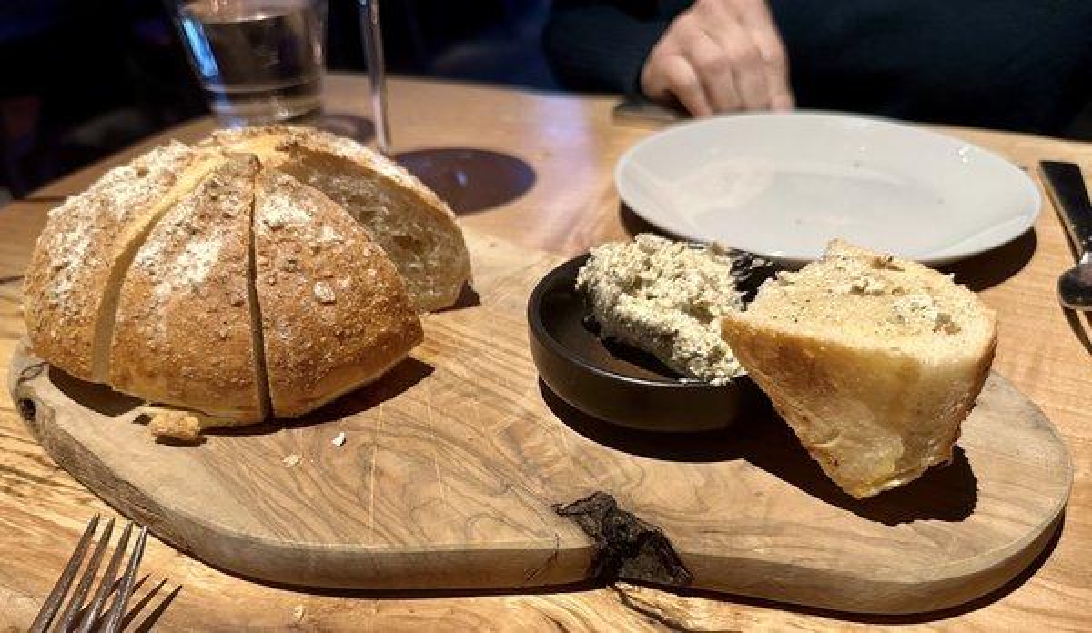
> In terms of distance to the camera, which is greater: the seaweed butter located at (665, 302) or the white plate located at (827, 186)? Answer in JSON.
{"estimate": "white plate"}
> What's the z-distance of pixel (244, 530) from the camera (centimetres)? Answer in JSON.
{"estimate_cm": 47.2}
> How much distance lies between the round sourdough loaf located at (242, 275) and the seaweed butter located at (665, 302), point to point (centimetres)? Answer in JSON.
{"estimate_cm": 15.7}
